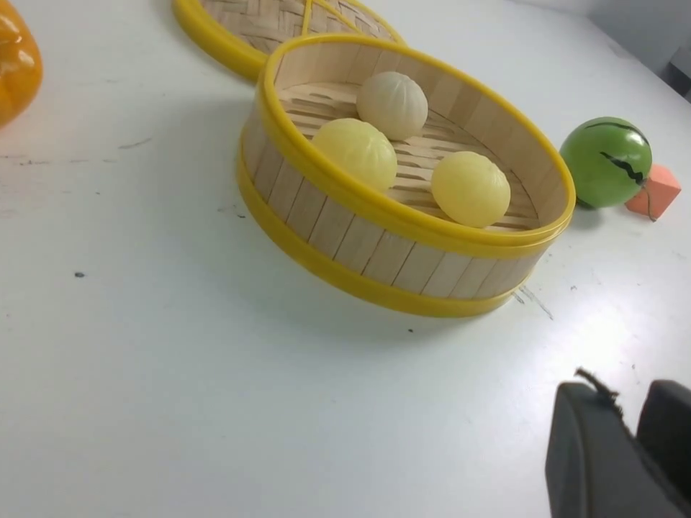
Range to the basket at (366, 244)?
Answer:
Somewhere near 356 mm.
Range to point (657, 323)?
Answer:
Somewhere near 476 mm.
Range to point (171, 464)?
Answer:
Somewhere near 268 mm.
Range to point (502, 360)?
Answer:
Somewhere near 385 mm.
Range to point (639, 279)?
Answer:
Somewhere near 512 mm.
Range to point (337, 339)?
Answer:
Somewhere near 350 mm.
